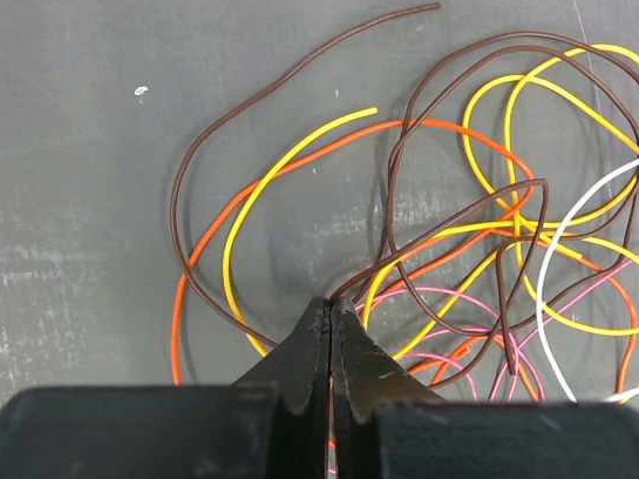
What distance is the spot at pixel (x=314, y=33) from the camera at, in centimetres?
Approximately 15.5 cm.
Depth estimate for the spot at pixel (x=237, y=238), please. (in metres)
Approximately 0.154 m.
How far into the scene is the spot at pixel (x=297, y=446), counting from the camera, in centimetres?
Approximately 4.8 cm.
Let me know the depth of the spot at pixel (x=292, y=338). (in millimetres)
Approximately 106 mm.
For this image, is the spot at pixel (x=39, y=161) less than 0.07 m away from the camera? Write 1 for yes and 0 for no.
0
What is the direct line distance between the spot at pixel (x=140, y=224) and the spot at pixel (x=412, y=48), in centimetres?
Approximately 11.2 cm.
